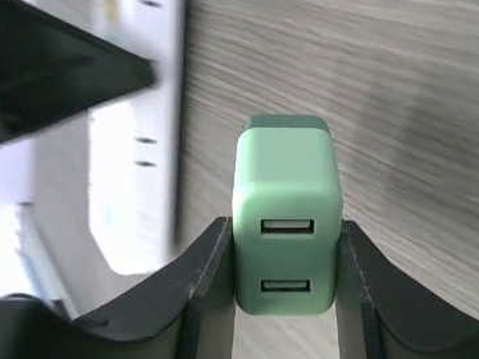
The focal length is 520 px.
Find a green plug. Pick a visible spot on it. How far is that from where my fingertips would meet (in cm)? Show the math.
Where the fingertips would meet: pixel (287, 234), depth ≈ 14.9 cm
Green plug: pixel (288, 192), depth ≈ 12.2 cm
Ahead = object depth - fingertip depth = 12.2 - 14.9 = -2.7 cm
Right of the fingertips ≈ 0.1 cm
Down from the fingertips ≈ -1.3 cm
Distance = √(ahead² + right² + down²) = √((-2.7)² + 0.1² + (-1.3)²) = 3.0 cm
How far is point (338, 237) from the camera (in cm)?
12.9
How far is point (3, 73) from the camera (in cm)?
22.6
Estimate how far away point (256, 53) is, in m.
0.236
